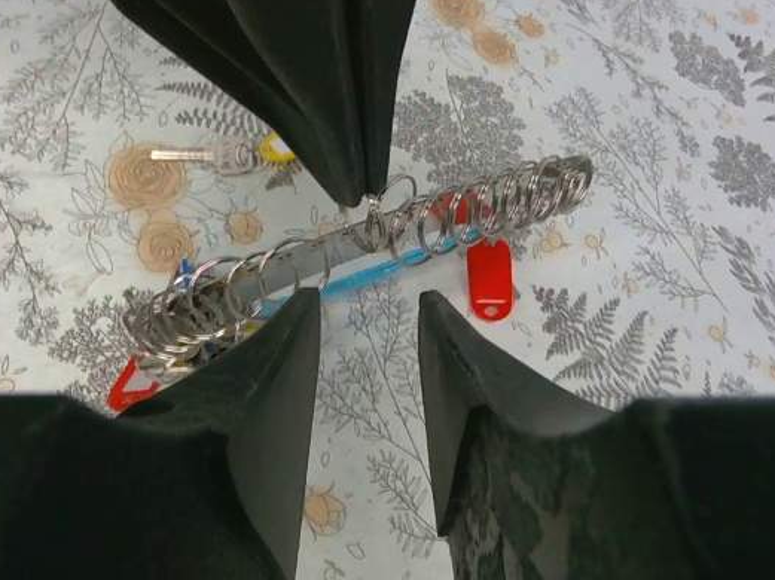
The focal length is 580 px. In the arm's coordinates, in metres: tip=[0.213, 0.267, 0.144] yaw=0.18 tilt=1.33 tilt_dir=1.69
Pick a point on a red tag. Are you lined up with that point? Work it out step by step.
Red tag: pixel (490, 259)
Going straight down, the gripper lands at: (308, 397)
Error right in the image ~ 0.092 m
Error up in the image ~ 0.073 m
Image right, in the arm's axes = (cos(yaw), sin(yaw)) = (cos(0.18), sin(0.18)) = (0.984, 0.179)
Image up, in the arm's axes = (-sin(yaw), cos(yaw)) = (-0.179, 0.984)
Move = error right * image right + error up * image up = 0.092 * (0.984, 0.179) + 0.073 * (-0.179, 0.984) = (0.077, 0.088) m
Goal = tip + move = (0.213, 0.267) + (0.077, 0.088) = (0.290, 0.355) m
Distance to move = sqrt(0.077**2 + 0.088**2) = 0.117 m
Lined up (within 0.02 m)? 0.117 >= 0.02, so no
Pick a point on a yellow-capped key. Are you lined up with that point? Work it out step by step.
Yellow-capped key: pixel (274, 156)
Going straight down, the gripper lands at: (308, 397)
Error right in the image ~ -0.024 m
Error up in the image ~ 0.123 m
Image right, in the arm's axes = (cos(yaw), sin(yaw)) = (cos(0.18), sin(0.18)) = (0.984, 0.179)
Image up, in the arm's axes = (-sin(yaw), cos(yaw)) = (-0.179, 0.984)
Move = error right * image right + error up * image up = -0.024 * (0.984, 0.179) + 0.123 * (-0.179, 0.984) = (-0.046, 0.117) m
Goal = tip + move = (0.213, 0.267) + (-0.046, 0.117) = (0.167, 0.384) m
Distance to move = sqrt((-0.046)**2 + 0.117**2) = 0.126 m
Lined up (within 0.02 m)? 0.126 >= 0.02, so no
